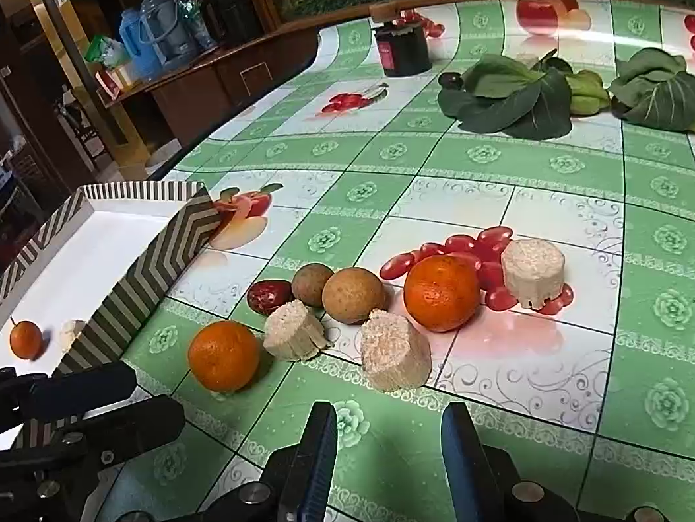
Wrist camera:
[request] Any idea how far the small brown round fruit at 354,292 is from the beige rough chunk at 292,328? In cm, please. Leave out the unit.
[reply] 3.2
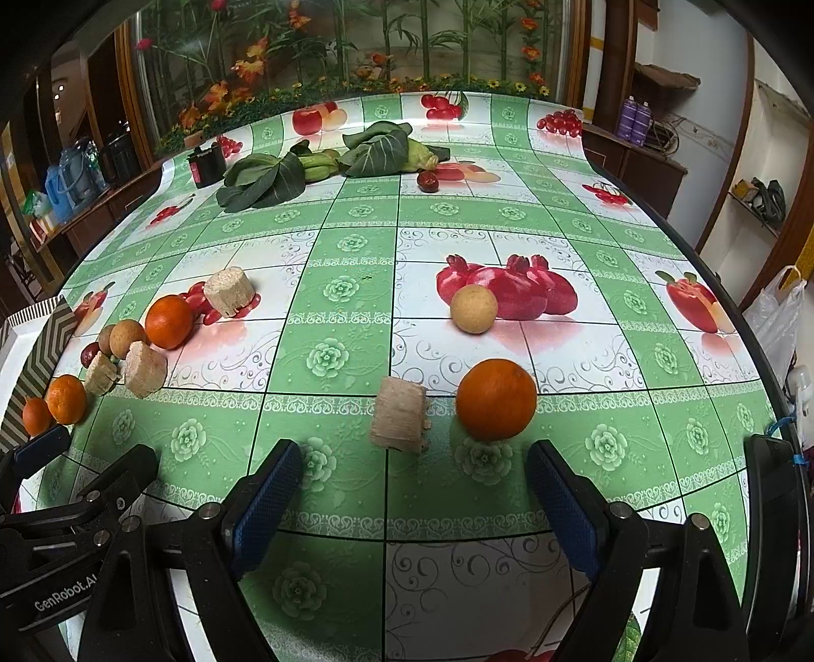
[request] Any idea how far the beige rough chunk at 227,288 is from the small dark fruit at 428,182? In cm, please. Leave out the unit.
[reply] 19.7
